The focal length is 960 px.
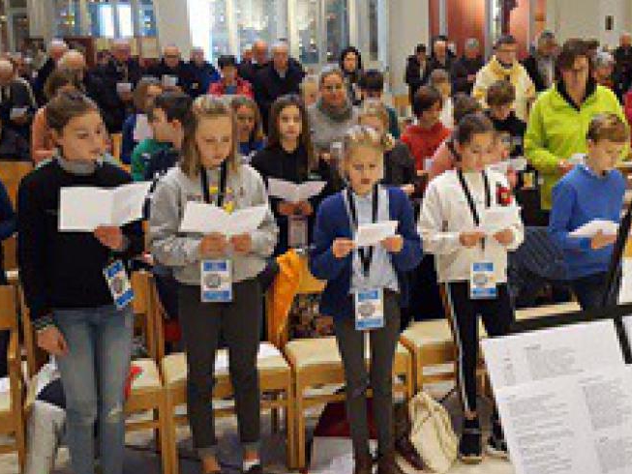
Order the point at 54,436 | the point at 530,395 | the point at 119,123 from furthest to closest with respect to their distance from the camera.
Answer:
the point at 119,123, the point at 54,436, the point at 530,395

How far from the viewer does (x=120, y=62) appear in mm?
12146

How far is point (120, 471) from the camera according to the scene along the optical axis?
3789mm

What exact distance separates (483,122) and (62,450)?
2.37 metres

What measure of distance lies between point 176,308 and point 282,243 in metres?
0.74

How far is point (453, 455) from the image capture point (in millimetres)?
4059

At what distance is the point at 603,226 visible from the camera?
4.03 m

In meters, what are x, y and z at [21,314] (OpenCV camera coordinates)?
(-1.24, 0.33, 4.25)

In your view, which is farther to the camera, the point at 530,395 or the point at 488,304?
the point at 488,304

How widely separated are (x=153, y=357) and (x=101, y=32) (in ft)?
45.4

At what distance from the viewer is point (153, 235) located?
12.4 ft

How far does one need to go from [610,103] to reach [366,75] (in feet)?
7.20

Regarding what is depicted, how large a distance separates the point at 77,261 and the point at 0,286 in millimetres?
500

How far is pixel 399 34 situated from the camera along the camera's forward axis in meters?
17.0

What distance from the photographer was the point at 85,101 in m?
3.54

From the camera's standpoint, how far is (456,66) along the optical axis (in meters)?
12.1

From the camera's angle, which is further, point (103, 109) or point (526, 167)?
point (103, 109)

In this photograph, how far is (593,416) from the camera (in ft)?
4.96

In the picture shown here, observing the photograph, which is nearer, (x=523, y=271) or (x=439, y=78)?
(x=523, y=271)

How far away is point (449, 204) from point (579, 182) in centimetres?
68

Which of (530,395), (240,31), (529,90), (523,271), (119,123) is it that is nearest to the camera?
(530,395)

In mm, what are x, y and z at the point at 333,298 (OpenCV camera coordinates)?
(71, 245, 3854)

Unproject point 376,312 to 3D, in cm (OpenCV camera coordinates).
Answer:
(24, 30, 377)
